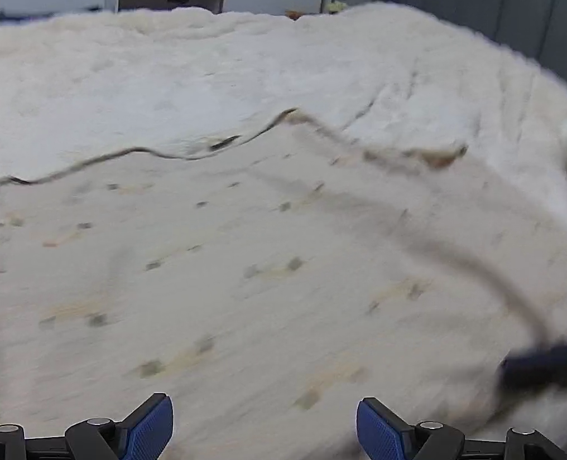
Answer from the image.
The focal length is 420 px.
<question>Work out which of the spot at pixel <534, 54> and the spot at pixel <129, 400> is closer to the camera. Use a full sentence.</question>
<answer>Looking at the spot at pixel <534, 54> and the spot at pixel <129, 400>, the camera sits closer to the spot at pixel <129, 400>.</answer>
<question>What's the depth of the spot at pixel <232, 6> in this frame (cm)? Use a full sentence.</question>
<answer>In this image, the depth of the spot at pixel <232, 6> is roughly 205.9 centimetres.</answer>
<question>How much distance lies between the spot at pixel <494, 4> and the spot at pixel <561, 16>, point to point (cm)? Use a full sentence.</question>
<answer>From the spot at pixel <494, 4> to the spot at pixel <561, 16> it is 26.8 centimetres.</answer>
